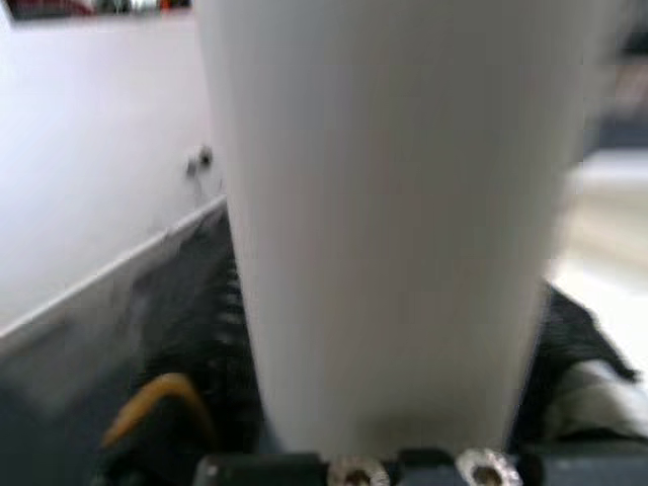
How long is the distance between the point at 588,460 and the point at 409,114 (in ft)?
0.17

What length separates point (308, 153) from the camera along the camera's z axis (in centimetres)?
4.9

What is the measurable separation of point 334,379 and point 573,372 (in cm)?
3.6

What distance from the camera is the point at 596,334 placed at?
0.208ft

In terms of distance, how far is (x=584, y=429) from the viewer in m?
0.06

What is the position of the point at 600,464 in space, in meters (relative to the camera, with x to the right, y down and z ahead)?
(0.036, 0.030, 0.055)

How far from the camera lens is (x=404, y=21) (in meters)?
0.04

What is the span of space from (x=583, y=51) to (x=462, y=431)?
0.05 metres

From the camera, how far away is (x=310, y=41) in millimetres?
44

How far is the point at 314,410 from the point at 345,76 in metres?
0.04

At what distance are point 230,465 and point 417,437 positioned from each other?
0.087 ft

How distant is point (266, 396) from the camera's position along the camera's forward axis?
6.3cm

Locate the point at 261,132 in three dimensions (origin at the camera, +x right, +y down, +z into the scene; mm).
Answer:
(-8, -14, 51)

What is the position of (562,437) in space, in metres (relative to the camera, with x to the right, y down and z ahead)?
(0.035, 0.029, 0.061)

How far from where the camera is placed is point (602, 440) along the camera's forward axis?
0.197ft

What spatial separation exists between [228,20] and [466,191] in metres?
0.04

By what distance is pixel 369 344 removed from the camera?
0.06m

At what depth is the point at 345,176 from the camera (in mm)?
49
